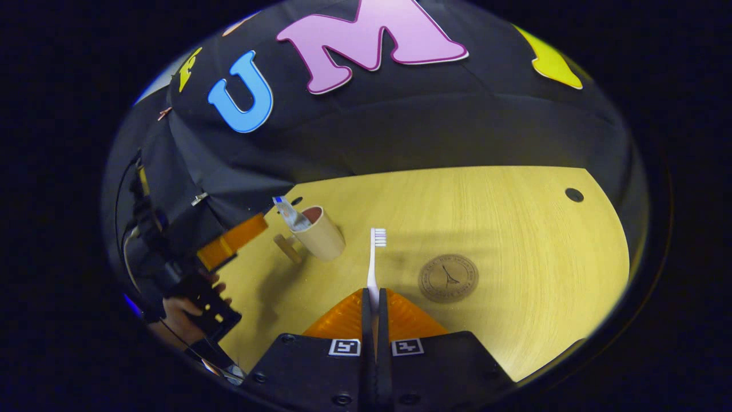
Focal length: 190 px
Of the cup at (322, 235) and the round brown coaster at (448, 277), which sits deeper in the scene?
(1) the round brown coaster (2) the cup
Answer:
(2)
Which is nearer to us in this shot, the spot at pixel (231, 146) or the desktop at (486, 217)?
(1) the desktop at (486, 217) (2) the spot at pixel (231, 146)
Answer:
(1)
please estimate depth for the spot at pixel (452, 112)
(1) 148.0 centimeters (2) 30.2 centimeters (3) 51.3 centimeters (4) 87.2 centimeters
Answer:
(2)
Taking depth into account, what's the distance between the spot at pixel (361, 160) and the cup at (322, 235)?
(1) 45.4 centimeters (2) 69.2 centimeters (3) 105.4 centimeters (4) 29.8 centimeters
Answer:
(4)
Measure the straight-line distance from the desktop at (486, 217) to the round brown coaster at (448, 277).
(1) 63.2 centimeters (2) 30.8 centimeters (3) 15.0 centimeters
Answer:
(3)
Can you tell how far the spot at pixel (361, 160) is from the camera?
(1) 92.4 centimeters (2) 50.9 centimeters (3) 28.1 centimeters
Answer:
(2)
